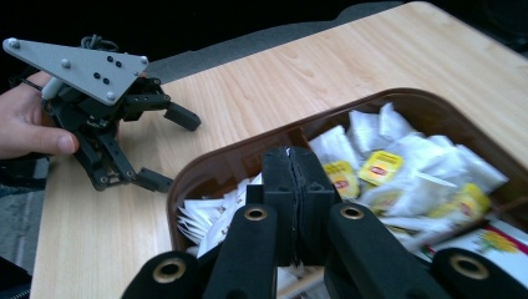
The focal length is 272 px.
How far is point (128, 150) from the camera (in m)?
0.33
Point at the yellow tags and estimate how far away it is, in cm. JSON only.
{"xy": [381, 167], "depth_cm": 22.2}
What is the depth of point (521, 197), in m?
0.19
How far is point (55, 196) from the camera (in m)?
0.30
